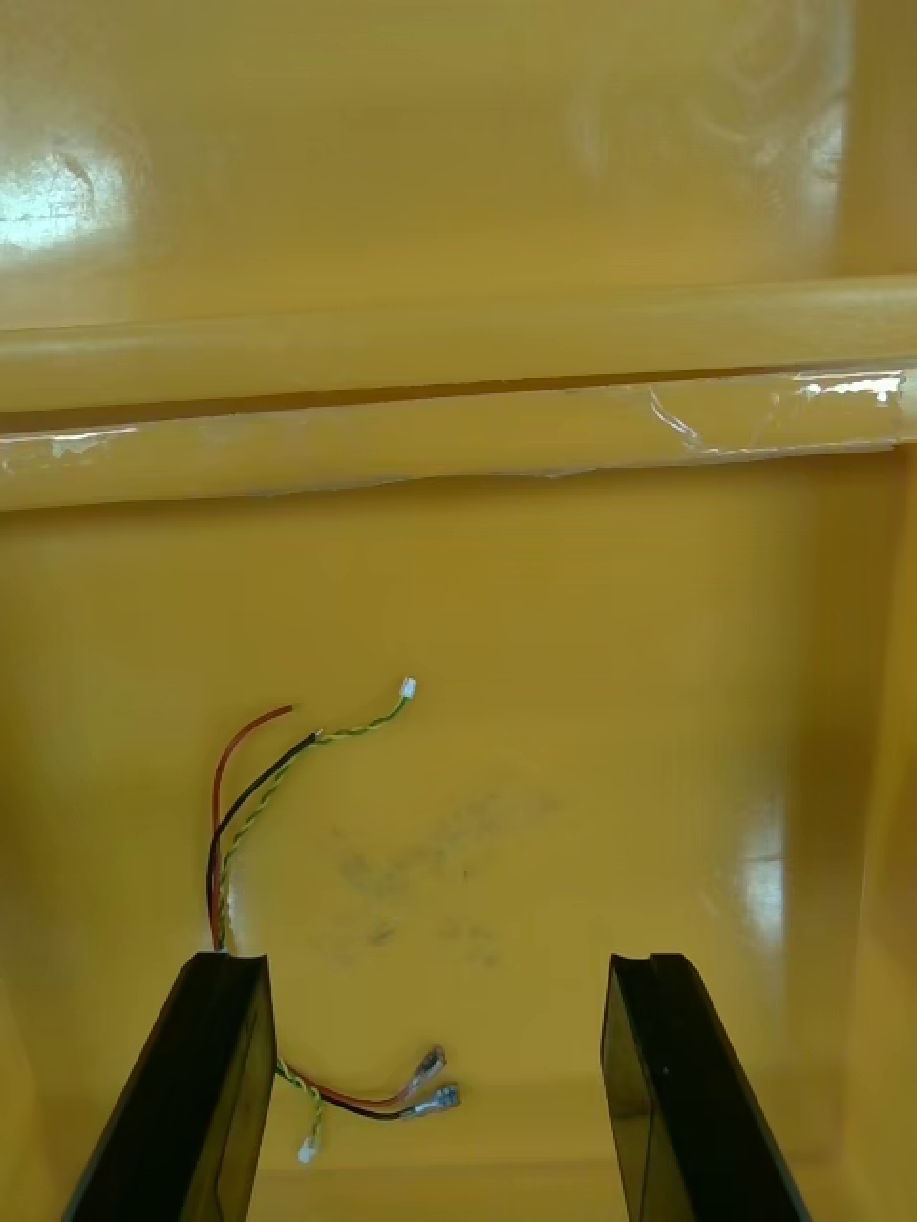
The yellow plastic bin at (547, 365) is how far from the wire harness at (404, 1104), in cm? about 27.1 centimeters
